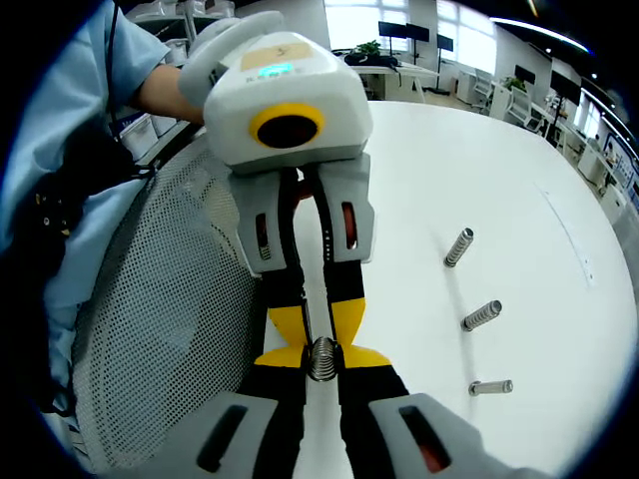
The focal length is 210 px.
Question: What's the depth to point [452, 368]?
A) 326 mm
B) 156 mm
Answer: B

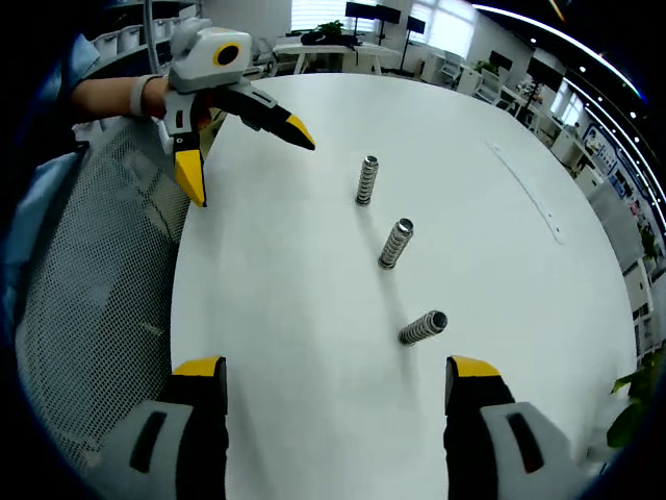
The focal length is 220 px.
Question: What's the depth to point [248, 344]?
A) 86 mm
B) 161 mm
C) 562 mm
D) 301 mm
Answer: B

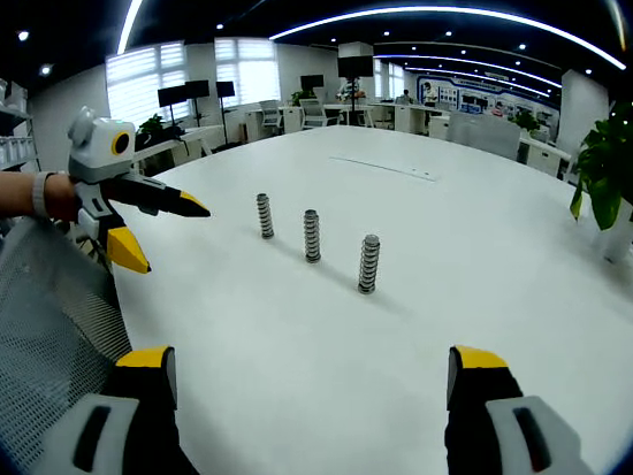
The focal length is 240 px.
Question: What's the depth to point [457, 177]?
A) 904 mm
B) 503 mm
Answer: B

